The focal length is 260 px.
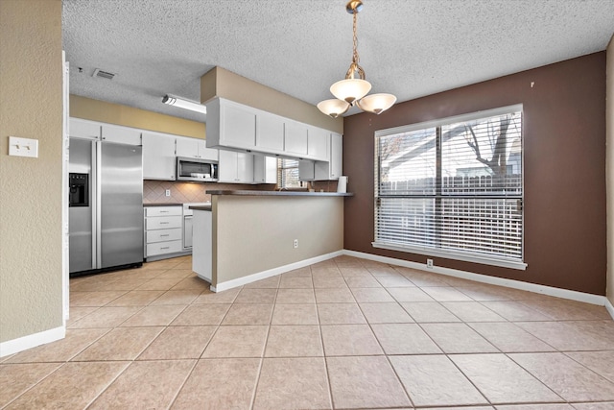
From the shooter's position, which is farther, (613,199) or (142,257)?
(142,257)

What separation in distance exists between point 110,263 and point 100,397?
2.83 metres

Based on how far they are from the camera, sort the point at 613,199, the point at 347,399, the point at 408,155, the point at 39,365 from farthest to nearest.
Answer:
the point at 408,155 > the point at 613,199 > the point at 39,365 > the point at 347,399

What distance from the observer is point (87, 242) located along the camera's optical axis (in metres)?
3.43

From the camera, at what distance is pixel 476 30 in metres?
2.24

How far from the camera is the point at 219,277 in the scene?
2848 millimetres

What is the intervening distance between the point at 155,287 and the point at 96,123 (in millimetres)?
2674

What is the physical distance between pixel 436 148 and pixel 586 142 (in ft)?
4.63

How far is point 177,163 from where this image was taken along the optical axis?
182 inches

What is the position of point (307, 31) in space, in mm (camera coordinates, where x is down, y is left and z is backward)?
(-1505, -4, -2277)

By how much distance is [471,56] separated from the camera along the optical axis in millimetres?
2641

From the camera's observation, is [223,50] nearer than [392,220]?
Yes

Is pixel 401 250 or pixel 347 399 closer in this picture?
pixel 347 399

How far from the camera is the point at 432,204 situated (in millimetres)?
3635

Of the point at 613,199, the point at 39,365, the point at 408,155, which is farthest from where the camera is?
the point at 408,155

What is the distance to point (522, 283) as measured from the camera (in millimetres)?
2928

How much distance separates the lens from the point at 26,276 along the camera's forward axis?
174 centimetres

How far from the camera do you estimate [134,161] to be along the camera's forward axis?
3.83 metres

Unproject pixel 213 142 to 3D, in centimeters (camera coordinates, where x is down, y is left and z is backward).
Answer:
(-72, 108, -303)

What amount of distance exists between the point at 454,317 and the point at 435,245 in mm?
1510

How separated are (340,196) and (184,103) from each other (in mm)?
2734

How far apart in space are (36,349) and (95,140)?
275cm

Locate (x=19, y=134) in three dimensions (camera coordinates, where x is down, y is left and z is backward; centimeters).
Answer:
(-45, 186, -170)
